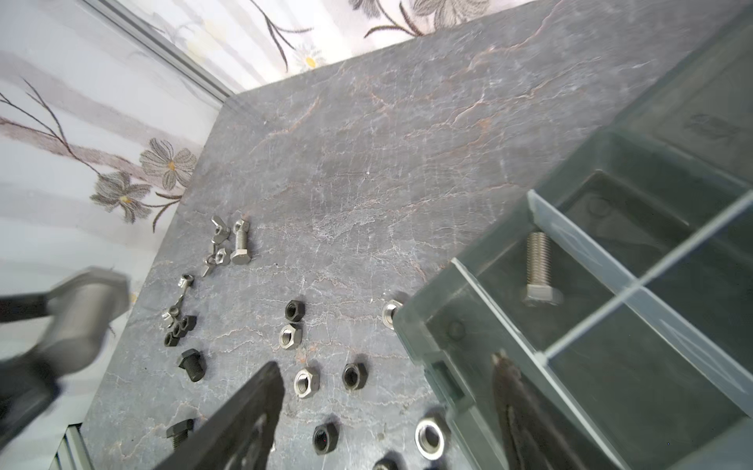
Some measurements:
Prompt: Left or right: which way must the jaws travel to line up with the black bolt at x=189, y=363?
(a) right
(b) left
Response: b

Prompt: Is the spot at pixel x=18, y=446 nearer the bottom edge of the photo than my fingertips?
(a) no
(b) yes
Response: b

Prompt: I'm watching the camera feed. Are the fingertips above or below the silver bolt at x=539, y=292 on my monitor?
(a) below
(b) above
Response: a

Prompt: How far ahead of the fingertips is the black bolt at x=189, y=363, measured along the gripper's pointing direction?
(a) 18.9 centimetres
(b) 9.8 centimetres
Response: a

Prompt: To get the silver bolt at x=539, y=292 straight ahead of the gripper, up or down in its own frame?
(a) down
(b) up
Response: a

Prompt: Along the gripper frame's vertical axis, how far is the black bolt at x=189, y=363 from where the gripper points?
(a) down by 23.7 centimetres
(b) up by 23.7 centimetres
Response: a

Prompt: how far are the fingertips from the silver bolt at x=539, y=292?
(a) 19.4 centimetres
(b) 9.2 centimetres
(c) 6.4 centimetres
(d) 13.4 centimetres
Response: d

